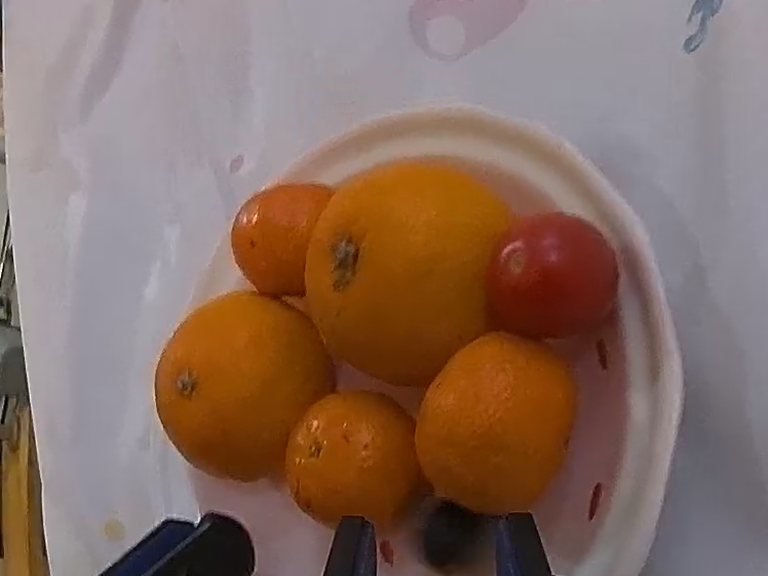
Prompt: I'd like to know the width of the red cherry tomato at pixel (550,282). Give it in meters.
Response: Best guess: 0.030 m.

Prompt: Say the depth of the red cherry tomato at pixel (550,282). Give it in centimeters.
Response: The depth is 13.7 cm.

